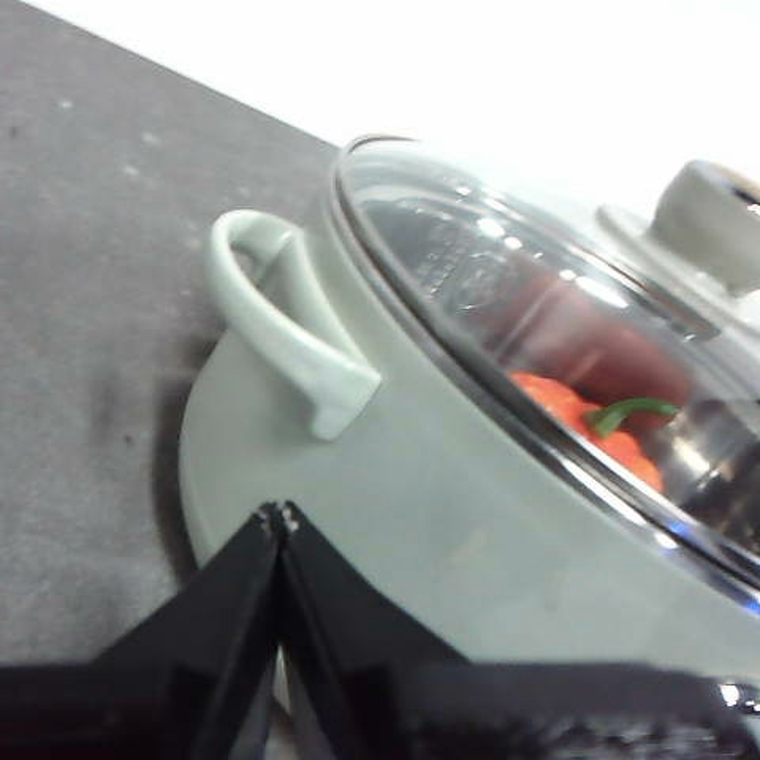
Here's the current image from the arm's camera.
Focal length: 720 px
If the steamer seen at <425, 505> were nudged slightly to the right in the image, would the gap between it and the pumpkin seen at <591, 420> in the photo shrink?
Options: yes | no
yes
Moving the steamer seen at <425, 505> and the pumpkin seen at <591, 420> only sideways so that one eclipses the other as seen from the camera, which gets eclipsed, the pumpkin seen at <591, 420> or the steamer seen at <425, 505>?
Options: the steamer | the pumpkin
the pumpkin
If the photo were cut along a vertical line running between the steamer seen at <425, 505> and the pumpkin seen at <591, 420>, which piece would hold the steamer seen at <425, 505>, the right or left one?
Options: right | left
left
